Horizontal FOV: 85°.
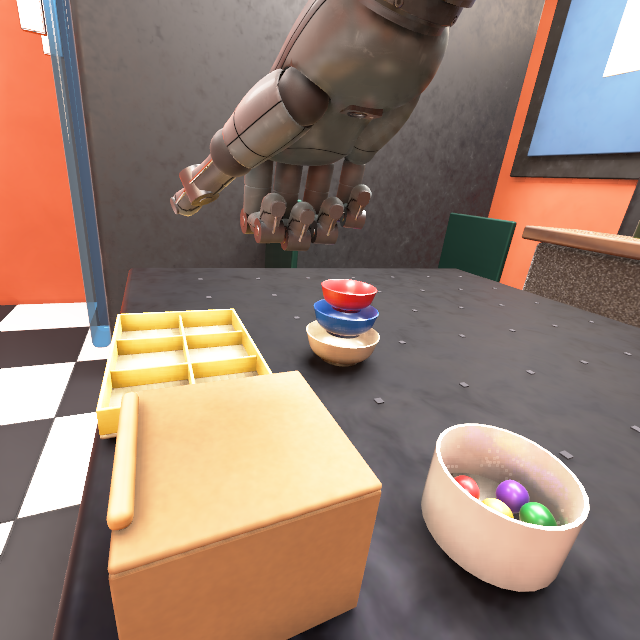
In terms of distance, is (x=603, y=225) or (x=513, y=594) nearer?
(x=513, y=594)

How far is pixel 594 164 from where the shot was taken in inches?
81.67

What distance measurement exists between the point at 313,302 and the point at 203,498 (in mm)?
659

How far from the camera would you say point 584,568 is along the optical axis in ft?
0.875

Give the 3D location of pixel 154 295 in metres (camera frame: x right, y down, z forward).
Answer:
(-0.356, -0.053, 0.747)

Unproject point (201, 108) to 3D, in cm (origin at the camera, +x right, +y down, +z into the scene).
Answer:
(-50.1, -89.3, 146.6)

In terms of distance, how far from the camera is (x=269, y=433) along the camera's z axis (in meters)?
0.218

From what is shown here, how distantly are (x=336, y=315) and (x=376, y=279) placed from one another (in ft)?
1.835

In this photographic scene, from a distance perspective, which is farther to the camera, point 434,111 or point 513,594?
point 434,111

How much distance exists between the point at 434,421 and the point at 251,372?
245mm

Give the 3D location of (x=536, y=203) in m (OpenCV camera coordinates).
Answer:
(1.517, -0.816, 2.431)

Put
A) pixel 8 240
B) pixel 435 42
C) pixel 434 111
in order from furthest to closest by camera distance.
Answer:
pixel 8 240
pixel 434 111
pixel 435 42

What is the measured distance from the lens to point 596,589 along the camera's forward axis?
0.253 metres

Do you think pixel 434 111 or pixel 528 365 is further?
pixel 434 111

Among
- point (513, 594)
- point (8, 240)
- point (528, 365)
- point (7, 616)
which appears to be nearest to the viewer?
point (513, 594)

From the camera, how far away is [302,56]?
6.22 inches

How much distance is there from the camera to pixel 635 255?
39.59 inches

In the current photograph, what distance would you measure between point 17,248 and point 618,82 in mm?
3835

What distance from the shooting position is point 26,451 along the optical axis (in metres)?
1.257

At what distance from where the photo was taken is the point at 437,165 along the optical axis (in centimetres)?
204.3

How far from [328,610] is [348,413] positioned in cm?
22.1

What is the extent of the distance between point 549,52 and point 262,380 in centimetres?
309.3

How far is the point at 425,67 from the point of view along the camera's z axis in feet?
0.524
